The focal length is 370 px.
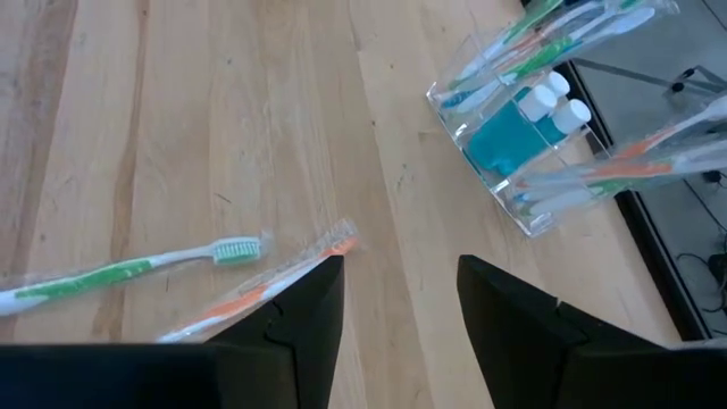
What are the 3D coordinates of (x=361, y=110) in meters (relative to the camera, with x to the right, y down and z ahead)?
(-0.004, -0.089, 0.344)

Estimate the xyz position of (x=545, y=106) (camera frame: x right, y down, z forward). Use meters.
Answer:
(0.142, -0.079, 0.288)

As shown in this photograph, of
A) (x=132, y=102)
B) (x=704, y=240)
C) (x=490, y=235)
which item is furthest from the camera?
(x=704, y=240)

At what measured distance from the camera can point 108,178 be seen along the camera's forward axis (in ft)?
0.772

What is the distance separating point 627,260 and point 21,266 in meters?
0.511

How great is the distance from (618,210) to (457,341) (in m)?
0.287

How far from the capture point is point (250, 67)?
31.6 centimetres

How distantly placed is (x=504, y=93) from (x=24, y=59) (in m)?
0.361

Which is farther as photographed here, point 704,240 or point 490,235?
point 704,240

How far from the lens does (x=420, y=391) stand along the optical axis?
251mm

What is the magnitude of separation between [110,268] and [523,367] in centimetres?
22.4

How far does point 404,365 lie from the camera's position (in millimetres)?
255

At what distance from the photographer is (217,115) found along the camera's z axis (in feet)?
0.934

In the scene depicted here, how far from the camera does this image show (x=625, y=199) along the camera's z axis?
423 mm

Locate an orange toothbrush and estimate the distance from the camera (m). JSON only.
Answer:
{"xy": [267, 284], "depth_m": 0.243}

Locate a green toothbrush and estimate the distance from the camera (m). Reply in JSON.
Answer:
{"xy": [125, 273], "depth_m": 0.212}

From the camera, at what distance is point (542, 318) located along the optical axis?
6.7 cm

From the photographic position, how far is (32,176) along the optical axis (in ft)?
0.722

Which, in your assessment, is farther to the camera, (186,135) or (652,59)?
(652,59)
